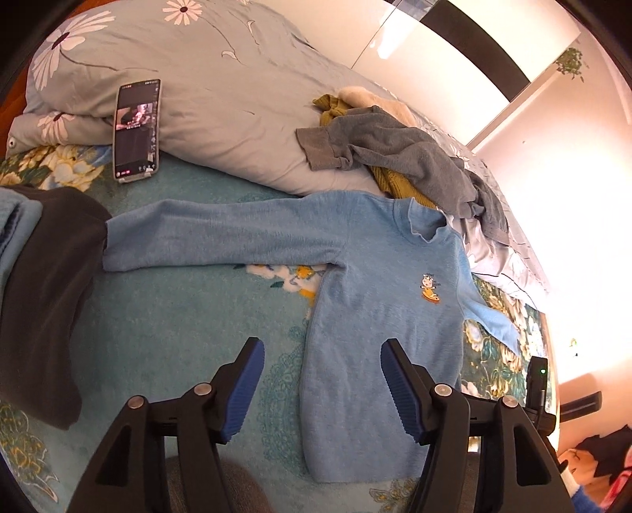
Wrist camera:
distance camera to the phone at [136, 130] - 0.23 metres
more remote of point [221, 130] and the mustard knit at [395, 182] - The mustard knit at [395, 182]
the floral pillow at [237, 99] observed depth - 0.37 metres
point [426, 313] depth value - 0.39 metres
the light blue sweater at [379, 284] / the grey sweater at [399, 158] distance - 0.22 metres
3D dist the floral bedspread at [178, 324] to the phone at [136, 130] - 0.29 metres
